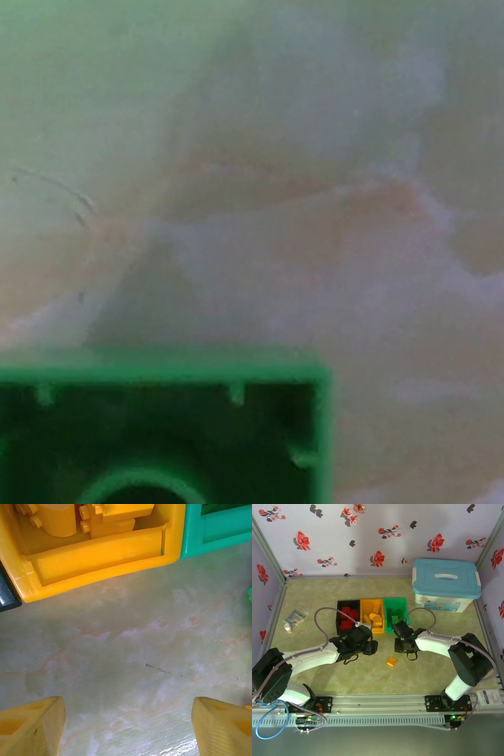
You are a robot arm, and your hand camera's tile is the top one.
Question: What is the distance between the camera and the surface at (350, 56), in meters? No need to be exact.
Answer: 0.09

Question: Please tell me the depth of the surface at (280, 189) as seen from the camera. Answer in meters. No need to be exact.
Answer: 0.09

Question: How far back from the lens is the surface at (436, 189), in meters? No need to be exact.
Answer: 0.09

